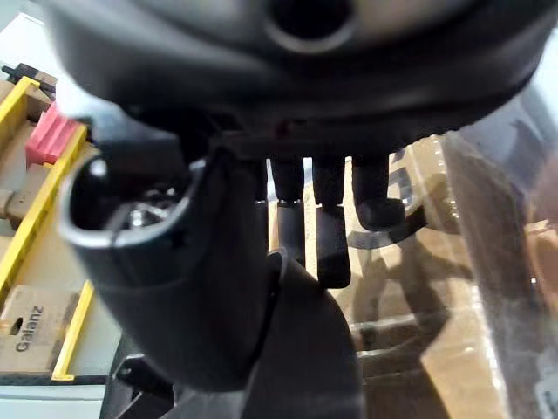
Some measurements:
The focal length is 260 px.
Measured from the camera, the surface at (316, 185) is 0.12 metres away.
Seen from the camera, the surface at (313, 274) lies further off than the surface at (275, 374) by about 0.09 metres.
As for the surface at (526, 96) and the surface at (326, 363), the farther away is the surface at (526, 96).
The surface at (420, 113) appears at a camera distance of 0.05 metres.
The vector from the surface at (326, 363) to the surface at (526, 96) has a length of 0.16 metres.
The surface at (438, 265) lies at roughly 0.12 metres from the camera.
